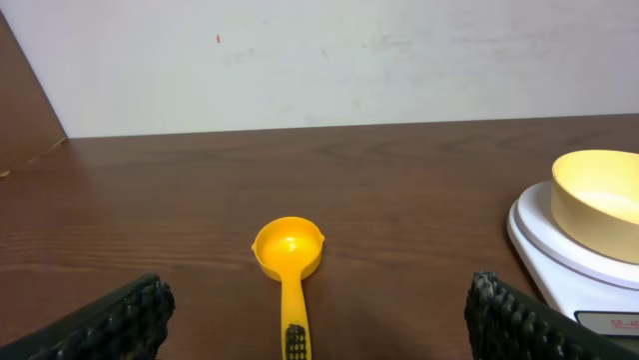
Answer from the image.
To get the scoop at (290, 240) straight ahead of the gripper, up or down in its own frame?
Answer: Down.
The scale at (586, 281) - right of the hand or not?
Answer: Yes.
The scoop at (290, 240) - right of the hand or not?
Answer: No.
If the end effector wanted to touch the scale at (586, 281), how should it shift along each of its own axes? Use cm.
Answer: Right by 20.8 centimetres; down by 11.0 centimetres; forward by 12.1 centimetres.
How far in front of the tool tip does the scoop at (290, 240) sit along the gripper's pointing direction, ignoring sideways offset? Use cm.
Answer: 20.0 centimetres.
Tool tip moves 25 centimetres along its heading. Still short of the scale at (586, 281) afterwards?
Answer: No.
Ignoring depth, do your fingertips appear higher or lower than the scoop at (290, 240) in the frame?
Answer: Lower.
